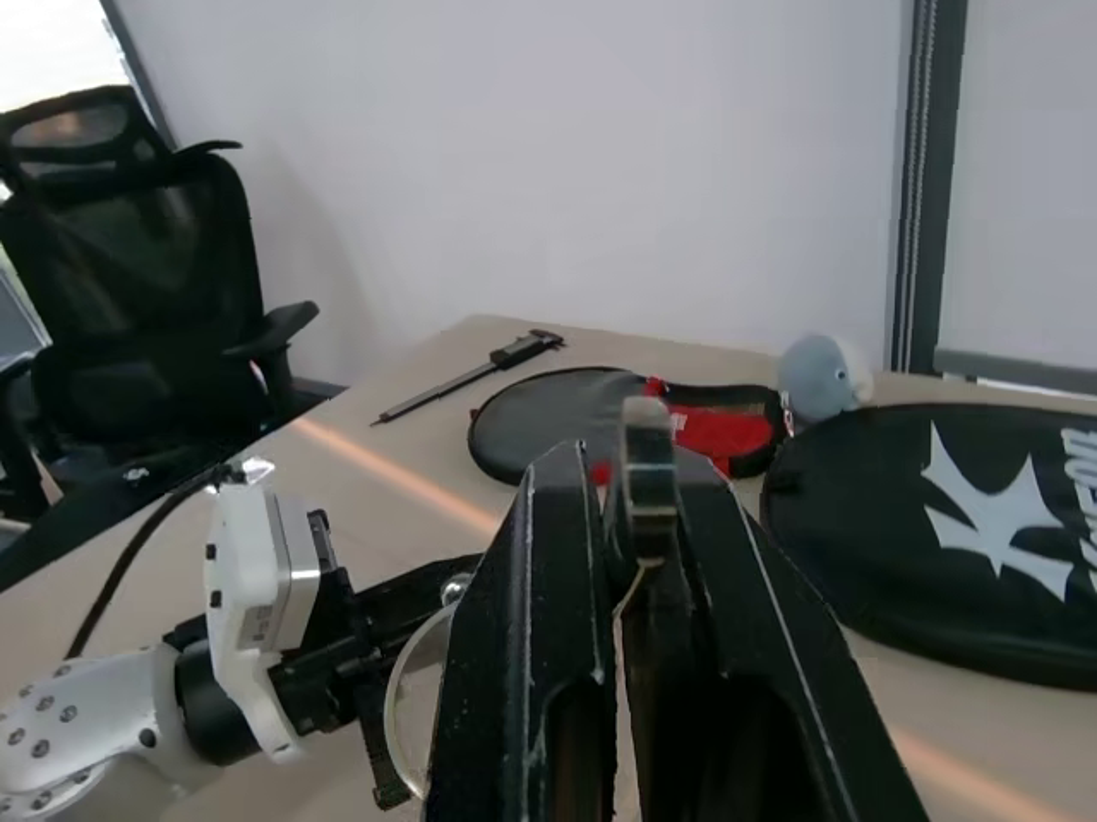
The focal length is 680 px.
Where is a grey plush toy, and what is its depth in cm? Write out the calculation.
Pixel: (825, 377)
Edge pixels: (785, 395), (862, 356)
Size in pixels = sqrt((862 - 785)**2 + (395 - 356)**2) = 86 px
Physical size ~ 6.2 cm
Depth = focal length * physical size / size in pixels = 680 * 6.2 / 86 = 49.0 cm
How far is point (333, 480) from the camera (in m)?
0.63
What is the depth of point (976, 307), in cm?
68.9
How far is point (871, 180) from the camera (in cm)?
72.3
